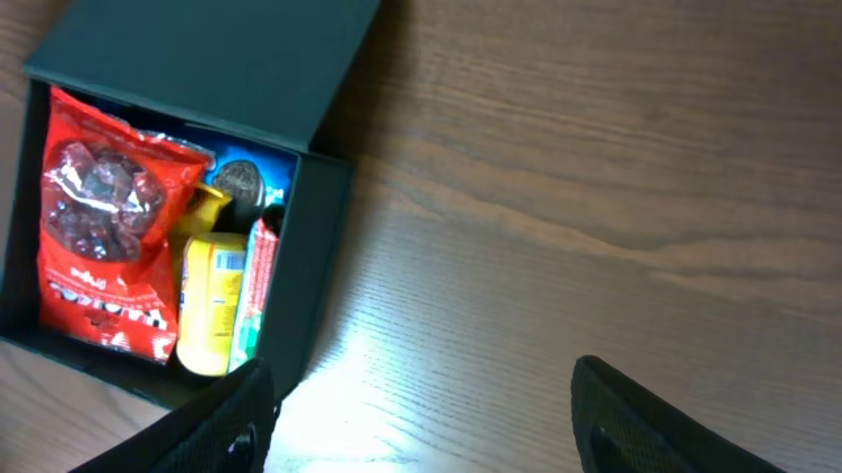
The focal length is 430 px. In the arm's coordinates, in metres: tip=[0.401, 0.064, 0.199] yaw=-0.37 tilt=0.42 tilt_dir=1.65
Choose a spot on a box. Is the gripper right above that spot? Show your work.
Box: at (234, 66)
Going straight down, the gripper lands at: (474, 269)
Error right in the image ≈ -0.139 m
Error up in the image ≈ 0.126 m
Image right, in the arm's axes = (cos(yaw), sin(yaw)) = (cos(-0.37), sin(-0.37)) = (0.932, -0.362)
Image up, in the arm's axes = (-sin(yaw), cos(yaw)) = (0.362, 0.932)
Move = error right × image right + error up × image up = -0.139 × (0.932, -0.362) + 0.126 × (0.362, 0.932) = (-0.084, 0.168) m
Target = tip + move = (0.401, 0.064) + (-0.084, 0.168) = (0.317, 0.232) m
Length of the move = √((-0.084)² + 0.168²) = 0.188 m
Lined up (within 0.02 m)? 0.188 ≥ 0.02, so no
